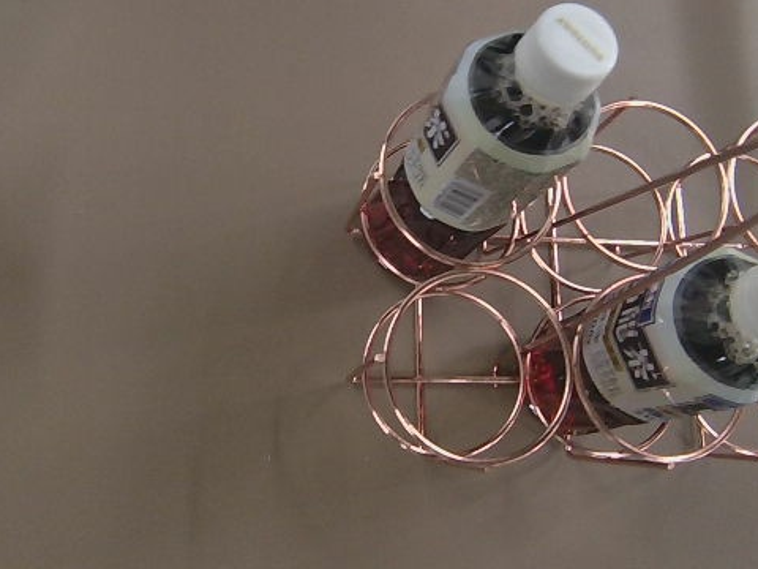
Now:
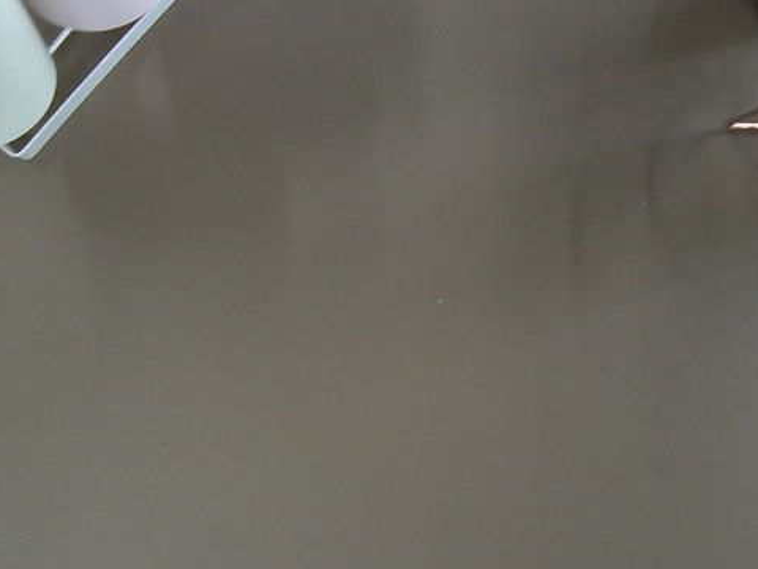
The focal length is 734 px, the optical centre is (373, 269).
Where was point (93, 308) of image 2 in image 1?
out of view
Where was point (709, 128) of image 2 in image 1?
[335, 382]
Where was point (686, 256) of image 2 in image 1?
[312, 515]
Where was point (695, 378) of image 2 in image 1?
out of view
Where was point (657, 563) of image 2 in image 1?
out of view
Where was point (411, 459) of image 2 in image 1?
out of view
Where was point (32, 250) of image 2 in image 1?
out of view
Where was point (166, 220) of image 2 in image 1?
out of view
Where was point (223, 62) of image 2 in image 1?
out of view
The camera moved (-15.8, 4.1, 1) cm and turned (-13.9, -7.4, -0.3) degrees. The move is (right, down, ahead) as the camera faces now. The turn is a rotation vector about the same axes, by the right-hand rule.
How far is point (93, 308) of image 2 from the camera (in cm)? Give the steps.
In image 1: out of view, so can't triangulate
Depth ≈ 40.4 cm
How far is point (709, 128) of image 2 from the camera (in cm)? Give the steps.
In image 1: (335, 382)
Lens distortion: small
With the camera's turn undone = (335, 382) rotated by (13.9, 7.4, 0.3) degrees = (430, 203)
Disparity in x = 430 − 709 = -279 px
Pixels from centre = 430 − 373 = 57 px
Depth = (focal length × move right − pixels from centre × move ahead) / disparity = (734 × (-15.8) − 57 × 1) / (-279) = (-11597.2 − 57) / (-279) = -11654.2 / (-279) = 41.8 cm
